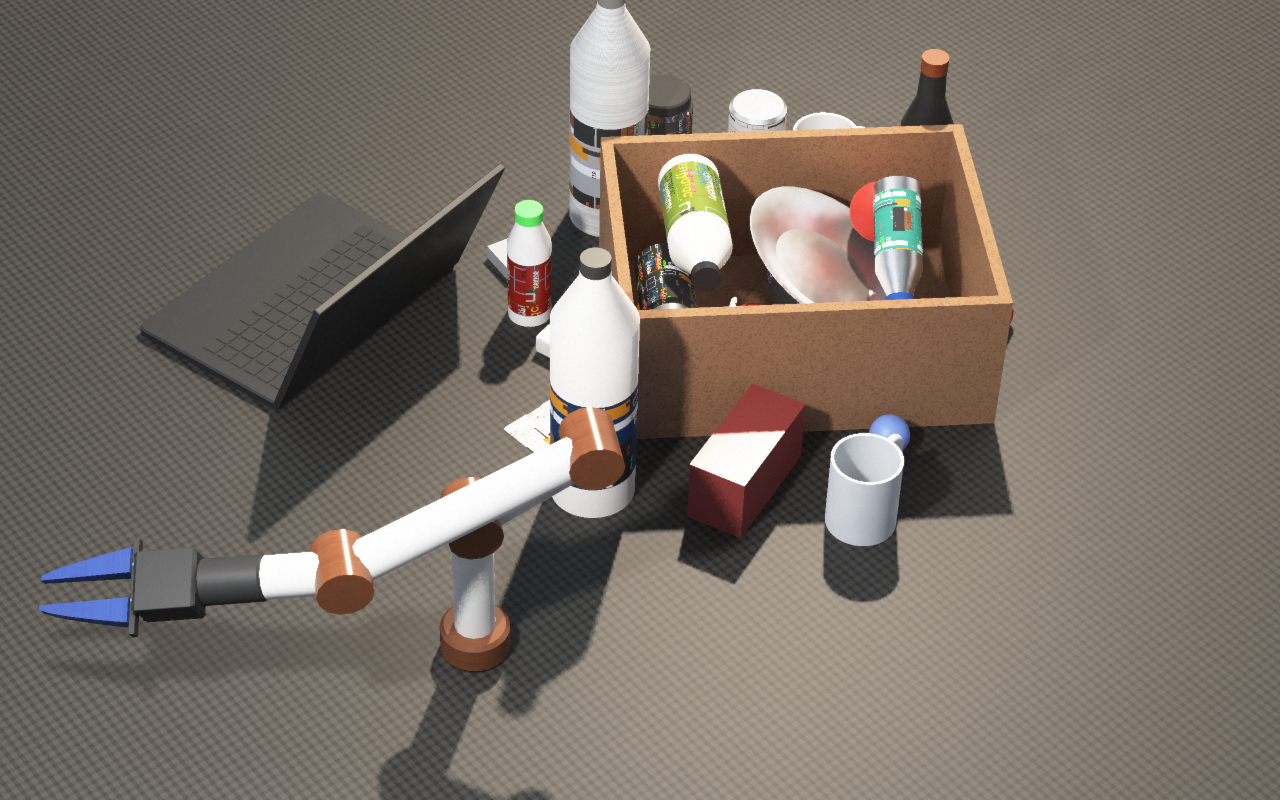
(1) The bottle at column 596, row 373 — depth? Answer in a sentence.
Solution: The depth of the bottle at column 596, row 373 is 2.6 metres.
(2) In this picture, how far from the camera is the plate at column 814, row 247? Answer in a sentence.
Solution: The distance from the camera to the plate at column 814, row 247 is 2.9 metres.
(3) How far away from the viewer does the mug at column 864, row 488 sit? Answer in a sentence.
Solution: The mug at column 864, row 488 has a depth from the camera of 2.7 metres.
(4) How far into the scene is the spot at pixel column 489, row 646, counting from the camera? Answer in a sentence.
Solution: The spot at pixel column 489, row 646 lies at roughly 2.6 metres from the camera.
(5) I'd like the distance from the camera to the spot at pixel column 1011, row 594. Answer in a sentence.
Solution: The range from the camera to the spot at pixel column 1011, row 594 is 2.7 metres.
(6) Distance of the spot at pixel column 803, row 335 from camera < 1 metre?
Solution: Nope
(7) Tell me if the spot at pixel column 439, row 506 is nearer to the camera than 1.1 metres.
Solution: Nope
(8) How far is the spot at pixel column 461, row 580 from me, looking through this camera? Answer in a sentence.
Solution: The camera is separated from the spot at pixel column 461, row 580 by 2.5 metres.
